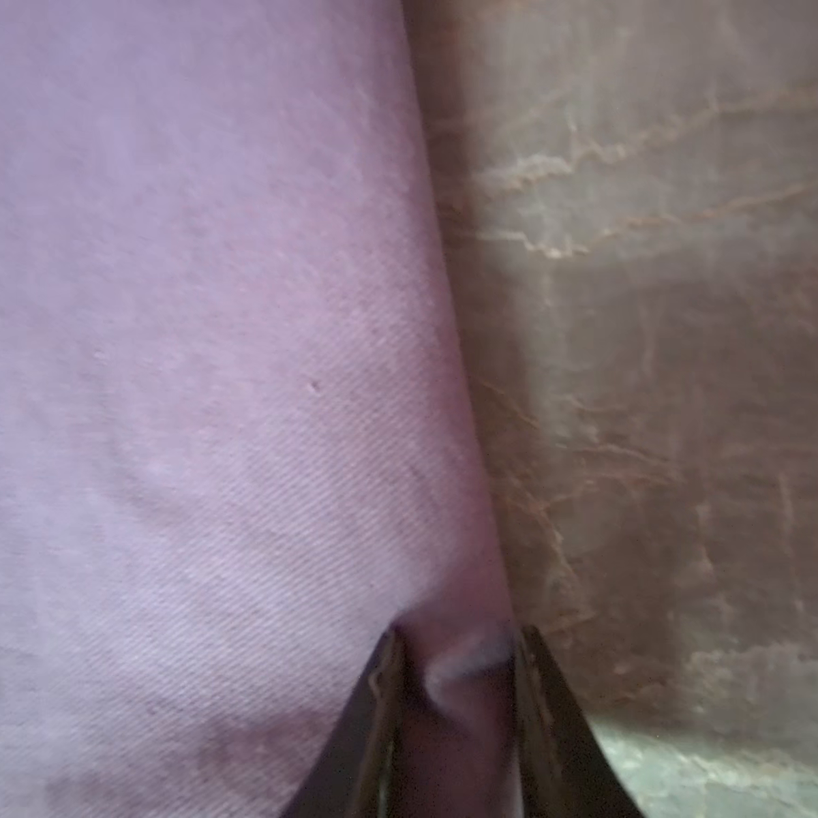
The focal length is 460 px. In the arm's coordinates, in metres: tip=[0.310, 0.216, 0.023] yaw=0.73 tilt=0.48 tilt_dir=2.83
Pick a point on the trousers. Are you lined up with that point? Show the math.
Trousers: at (127, 354)
Going straight down, the gripper lands at: (471, 632)
Error right in the image ≈ -0.063 m
Error up in the image ≈ 0.060 m
Image right, in the arm's axes = (cos(yaw), sin(yaw)) = (cos(0.73), sin(0.73)) = (0.745, 0.667)
Image up, in the arm's axes = (-sin(yaw), cos(yaw)) = (-0.667, 0.745)
Move = error right * image right + error up * image up = -0.063 * (0.745, 0.667) + 0.060 * (-0.667, 0.745) = (-0.087, 0.003) m
Target = tip + move = (0.310, 0.216) + (-0.087, 0.003) = (0.223, 0.219) m
Length of the move = sqrt((-0.087)^2 + 0.003^2) = 0.087 m
Lined up (within 0.02 m)? 0.087 >= 0.02, so no
